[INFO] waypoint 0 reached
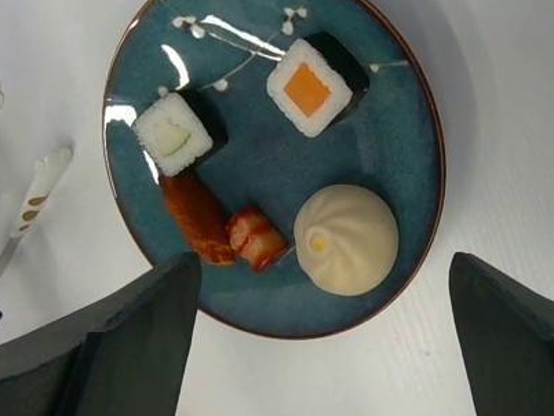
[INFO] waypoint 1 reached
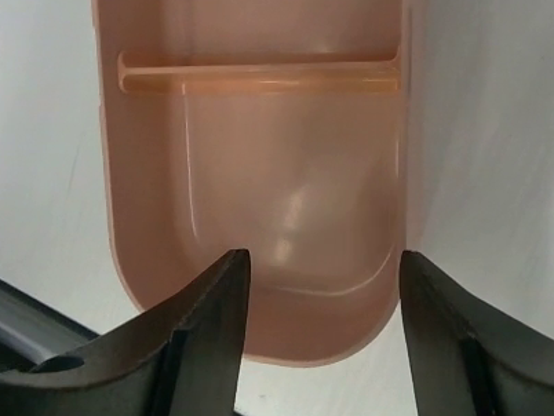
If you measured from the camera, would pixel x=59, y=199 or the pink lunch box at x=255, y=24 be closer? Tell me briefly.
The pink lunch box at x=255, y=24 is nearer the lens.

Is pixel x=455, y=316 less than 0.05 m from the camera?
no

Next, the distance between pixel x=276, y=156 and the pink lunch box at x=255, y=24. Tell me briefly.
Looks like 0.049 m.

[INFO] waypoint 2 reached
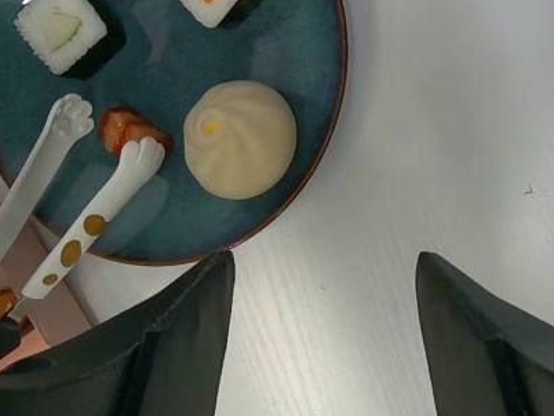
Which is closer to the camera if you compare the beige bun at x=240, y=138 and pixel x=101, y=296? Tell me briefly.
The beige bun at x=240, y=138 is nearer the lens.

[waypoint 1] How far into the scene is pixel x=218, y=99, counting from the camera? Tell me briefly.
Maybe 0.211 m.

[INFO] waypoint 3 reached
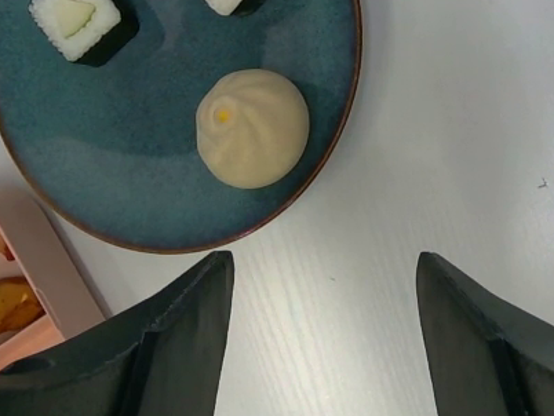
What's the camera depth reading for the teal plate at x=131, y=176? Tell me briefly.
Around 0.312 m.

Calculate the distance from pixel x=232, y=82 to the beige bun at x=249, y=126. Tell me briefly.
It's about 0.025 m.

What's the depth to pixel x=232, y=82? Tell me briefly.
It's roughly 0.257 m from the lens.

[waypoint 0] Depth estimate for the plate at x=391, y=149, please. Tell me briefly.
0.274 m or so.

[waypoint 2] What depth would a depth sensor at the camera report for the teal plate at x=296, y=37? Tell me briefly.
Somewhere near 0.269 m.

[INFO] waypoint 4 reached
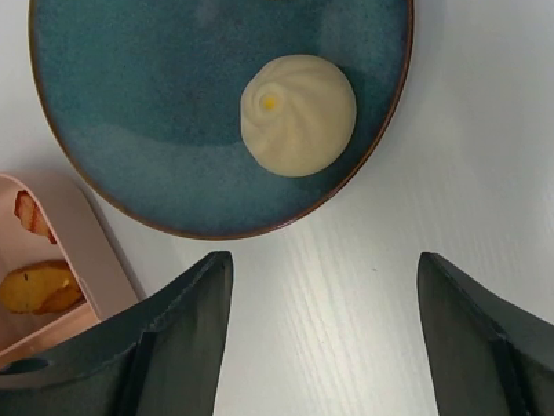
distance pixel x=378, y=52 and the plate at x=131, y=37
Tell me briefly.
About 0.145 m apart.

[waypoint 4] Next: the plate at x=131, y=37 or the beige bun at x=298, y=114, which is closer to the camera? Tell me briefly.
the beige bun

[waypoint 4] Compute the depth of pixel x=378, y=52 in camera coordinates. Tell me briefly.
Maybe 0.250 m.

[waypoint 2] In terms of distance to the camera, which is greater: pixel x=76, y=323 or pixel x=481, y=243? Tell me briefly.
The farther one is pixel x=76, y=323.

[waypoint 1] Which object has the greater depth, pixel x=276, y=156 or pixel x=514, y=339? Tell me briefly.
Pixel x=276, y=156, it's more distant.

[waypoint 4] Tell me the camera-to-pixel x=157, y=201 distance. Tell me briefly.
Around 0.303 m.

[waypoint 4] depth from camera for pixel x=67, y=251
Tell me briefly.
0.306 m, roughly.

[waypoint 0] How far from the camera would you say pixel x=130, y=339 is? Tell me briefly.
Depth: 0.102 m.

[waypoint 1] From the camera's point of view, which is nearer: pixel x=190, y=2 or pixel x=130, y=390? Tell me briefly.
The nearer one is pixel x=130, y=390.

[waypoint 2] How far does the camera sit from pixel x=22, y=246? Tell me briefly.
That's 0.325 m.

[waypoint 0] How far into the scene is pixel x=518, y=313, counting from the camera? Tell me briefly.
The camera is 0.095 m from pixel x=518, y=313.

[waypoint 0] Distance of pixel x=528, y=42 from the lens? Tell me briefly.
Roughly 0.243 m from the viewpoint.

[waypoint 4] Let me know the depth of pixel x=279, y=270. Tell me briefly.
It's about 0.308 m away.

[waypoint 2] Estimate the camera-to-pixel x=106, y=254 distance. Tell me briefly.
It's roughly 0.299 m from the lens.

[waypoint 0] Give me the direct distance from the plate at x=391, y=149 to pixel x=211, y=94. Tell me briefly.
They're about 0.117 m apart.

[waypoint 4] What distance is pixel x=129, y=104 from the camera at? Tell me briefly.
About 0.315 m.

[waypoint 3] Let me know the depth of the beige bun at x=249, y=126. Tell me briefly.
Looks like 0.248 m.

